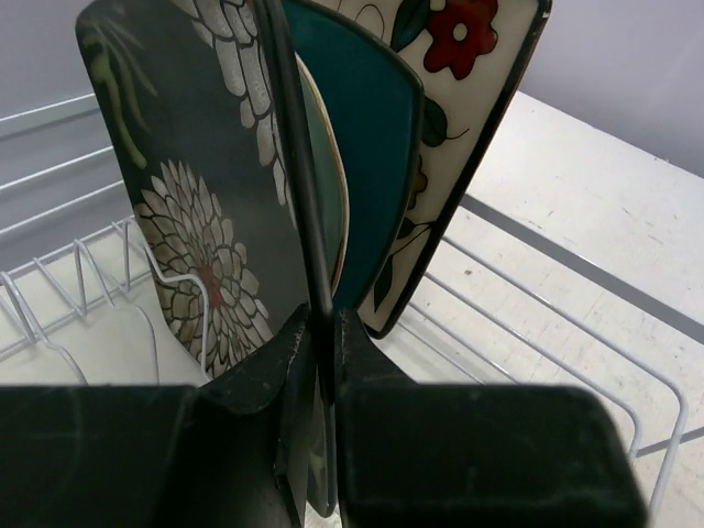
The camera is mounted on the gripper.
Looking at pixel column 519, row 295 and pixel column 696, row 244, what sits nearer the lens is pixel column 519, row 295.
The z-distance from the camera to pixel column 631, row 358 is 0.325 m.
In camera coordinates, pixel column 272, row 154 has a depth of 0.139 m.
